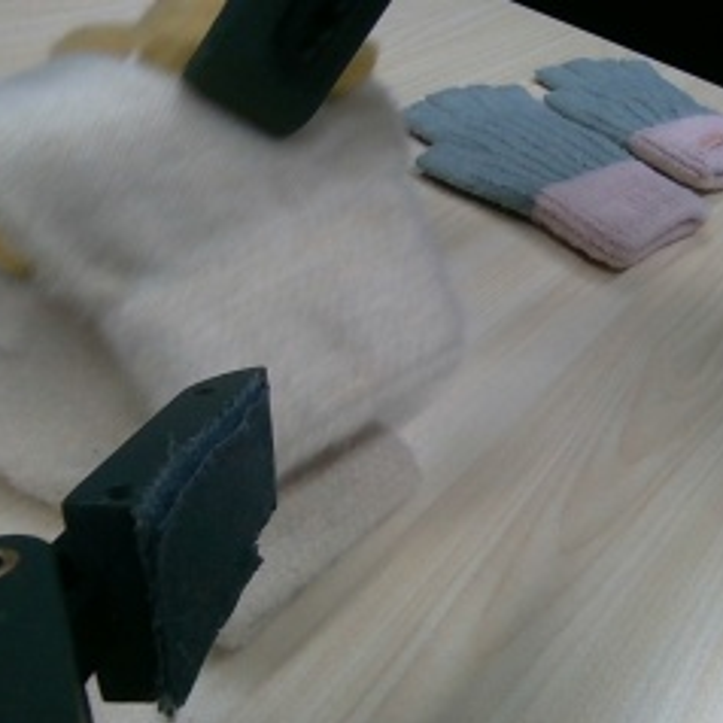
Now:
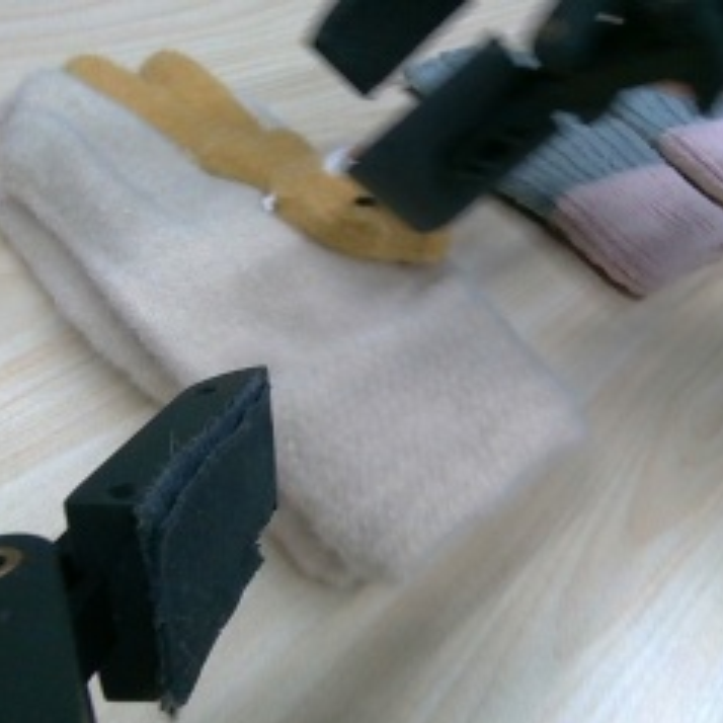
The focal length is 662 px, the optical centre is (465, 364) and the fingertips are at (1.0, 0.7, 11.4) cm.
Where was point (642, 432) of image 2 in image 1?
[628, 377]
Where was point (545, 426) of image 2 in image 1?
[539, 377]
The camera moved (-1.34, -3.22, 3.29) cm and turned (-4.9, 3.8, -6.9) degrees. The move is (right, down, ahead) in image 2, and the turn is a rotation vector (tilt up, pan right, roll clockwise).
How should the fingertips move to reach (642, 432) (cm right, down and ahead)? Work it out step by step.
Same point in image 1: (628, 377)
Lens distortion: small
With the camera's turn undone = (628, 377) rotated by (4.9, -3.8, 6.9) degrees = (583, 337)
Disparity in y = 337 - 432 = -95 px
Pixels from centre = 337 - 364 = -27 px
Depth = (focal length * move down - pixels from centre * move ahead) / disparity = (662 * (-3.22) - (-27) * 3.29) / (-95) = (-2131.64 - (-88.83)) / (-95) = -2042.81 / (-95) = 21.5 cm
Right of the camera = (x - centre x) * depth / focal length = (642 - 465) * 21.5 / 662 = 5.7 cm
Down from the camera = (y - centre y) * depth / focal length = (432 - 364) * 21.5 / 662 = 2.2 cm
From the fingertips = (right, down, depth) - fingertips = (5.7, 2.2, 21.5) - (1.0, 0.7, 11.4) = (4.7, 1.5, 10.1) cm
Between the fingers? no
